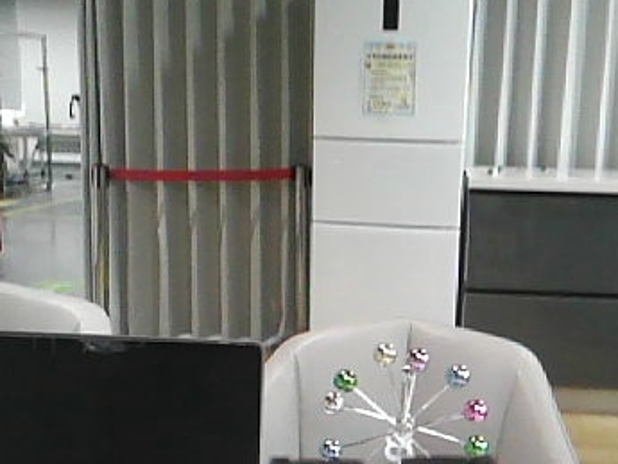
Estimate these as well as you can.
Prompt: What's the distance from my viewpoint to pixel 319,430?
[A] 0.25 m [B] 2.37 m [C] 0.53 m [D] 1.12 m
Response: D

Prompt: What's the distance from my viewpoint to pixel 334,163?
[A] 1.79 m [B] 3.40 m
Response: B

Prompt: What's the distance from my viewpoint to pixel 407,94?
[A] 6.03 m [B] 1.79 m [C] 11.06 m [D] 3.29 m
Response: D

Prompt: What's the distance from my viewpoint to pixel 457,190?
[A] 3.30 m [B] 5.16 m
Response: A

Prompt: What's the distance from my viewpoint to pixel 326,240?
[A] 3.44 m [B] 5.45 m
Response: A

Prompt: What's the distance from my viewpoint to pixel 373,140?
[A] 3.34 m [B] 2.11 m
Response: A

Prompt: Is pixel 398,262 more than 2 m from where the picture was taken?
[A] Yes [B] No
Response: A

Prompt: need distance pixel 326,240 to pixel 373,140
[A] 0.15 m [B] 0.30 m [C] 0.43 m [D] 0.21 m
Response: C

